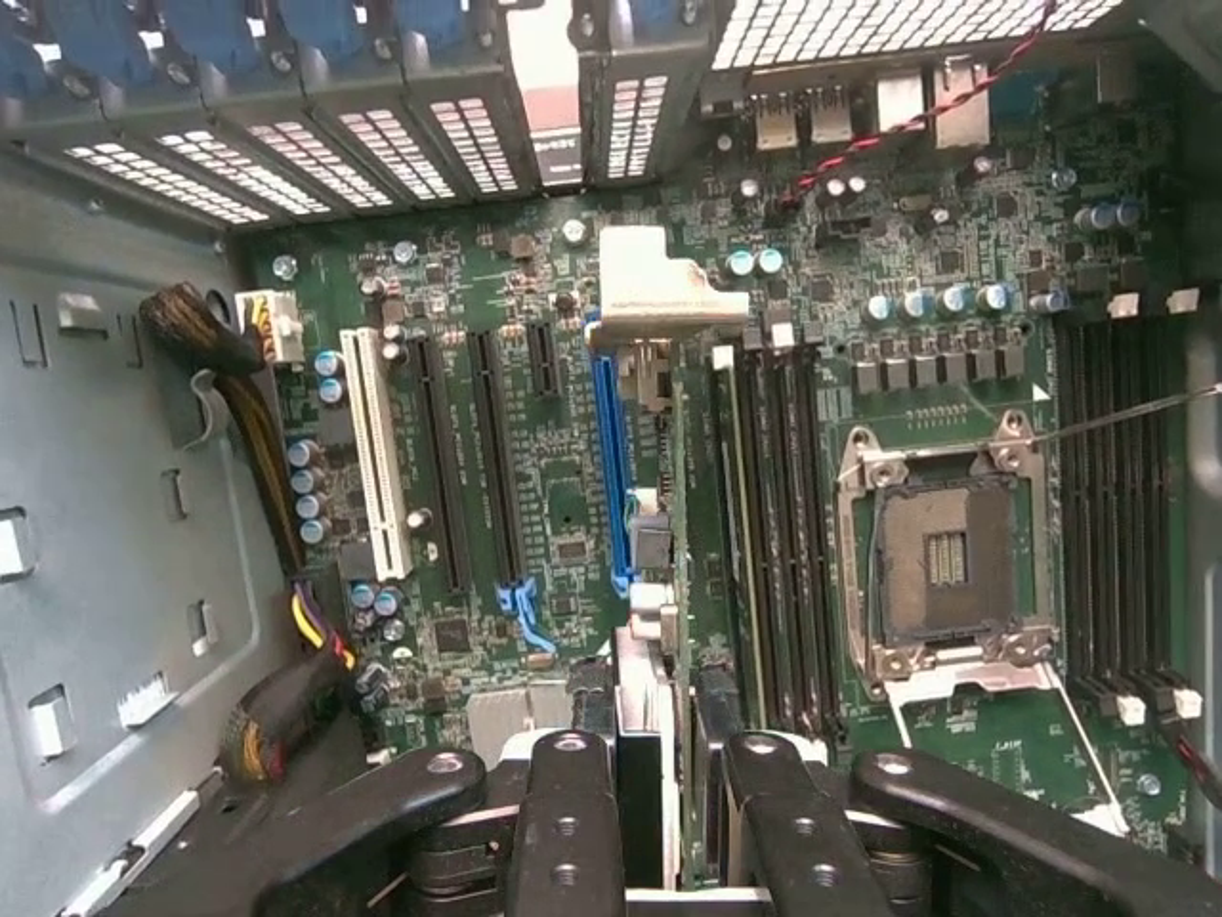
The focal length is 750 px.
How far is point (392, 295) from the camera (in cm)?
25.9
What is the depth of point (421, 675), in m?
0.28
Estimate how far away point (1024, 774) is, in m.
0.29
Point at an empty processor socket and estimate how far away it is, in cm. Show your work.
Location: (946, 554)
Edges: (841, 562), (1048, 547)
Span in pixels = sqrt((1048 - 841)**2 + (562 - 547)**2) = 208 px
Actual span ~ 7.7 cm
Distance = focal length * actual span / span in pixels = 750 * 7.7 / 208 = 27.8 cm
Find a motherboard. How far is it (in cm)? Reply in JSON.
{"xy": [480, 287], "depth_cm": 26.0}
